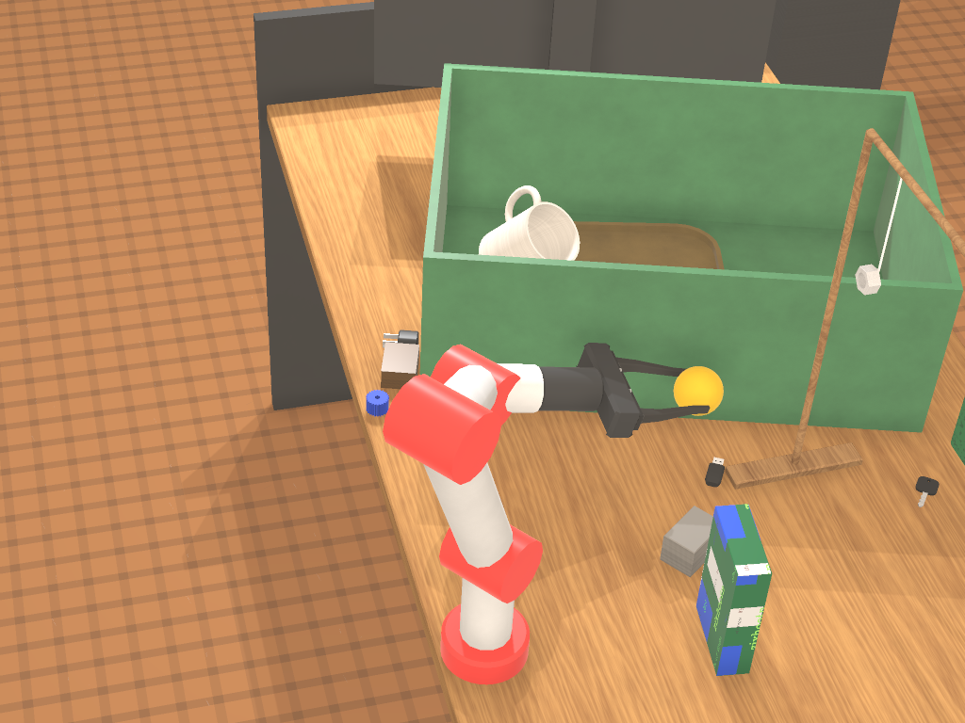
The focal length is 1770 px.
Q: In the actual world, the box near x=733, y=589 is how far from the ball near x=698, y=388 (m)?
A: Approximately 0.32 metres.
Q: please estimate depth for the block near x=399, y=364
(Unit: m)
A: Approximately 2.12 metres.
Q: From the camera's viewpoint, is the spot at pixel x=155, y=318 closer in than the ball near x=698, y=388? Return a boolean.
A: False
Q: Please report the distance between the lens and the spot at pixel x=354, y=522. (Unit: m)
A: Approximately 2.79 metres.
Q: I want to know how far the spot at pixel x=843, y=385 is from the spot at pixel x=861, y=107. (Unit: m)
A: Approximately 0.41 metres.
Q: Could you check which is nearer to the camera, the box near x=733, y=589 or the spot at pixel x=843, y=385?
A: The box near x=733, y=589.
Q: Find the real distance, not the image one, between the block near x=399, y=364 and the spot at pixel x=273, y=311. (Unit: m)
A: Approximately 0.75 metres.
